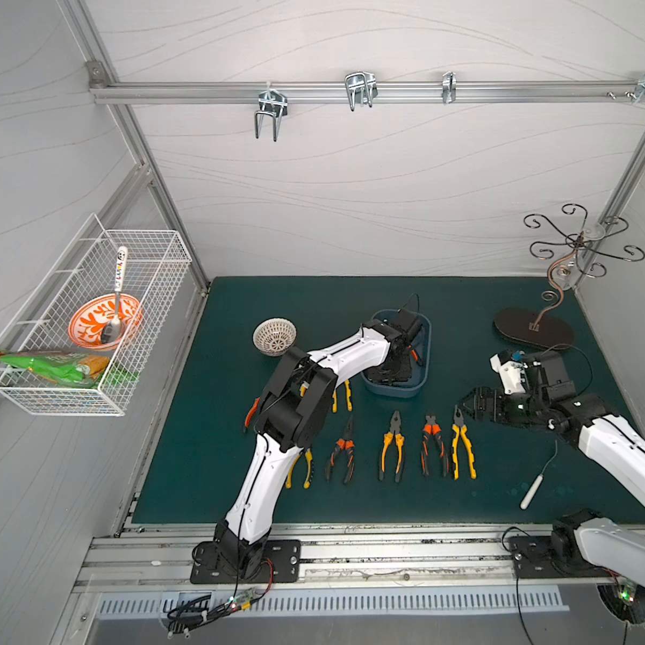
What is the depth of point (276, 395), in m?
0.589
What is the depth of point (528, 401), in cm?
71.5
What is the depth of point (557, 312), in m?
1.017
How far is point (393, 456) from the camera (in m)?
0.875
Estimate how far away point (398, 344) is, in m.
0.763
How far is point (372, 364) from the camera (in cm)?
72.8
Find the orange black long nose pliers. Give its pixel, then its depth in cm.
(342, 444), 88.5 cm
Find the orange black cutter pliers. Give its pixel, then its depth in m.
(431, 429), 0.912 m
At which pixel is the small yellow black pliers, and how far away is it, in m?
(459, 428), 0.914 m
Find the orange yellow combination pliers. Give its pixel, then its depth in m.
(395, 432), 0.909 m
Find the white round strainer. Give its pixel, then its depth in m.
(275, 336), 1.082 m
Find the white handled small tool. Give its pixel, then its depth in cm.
(539, 479), 84.0 cm
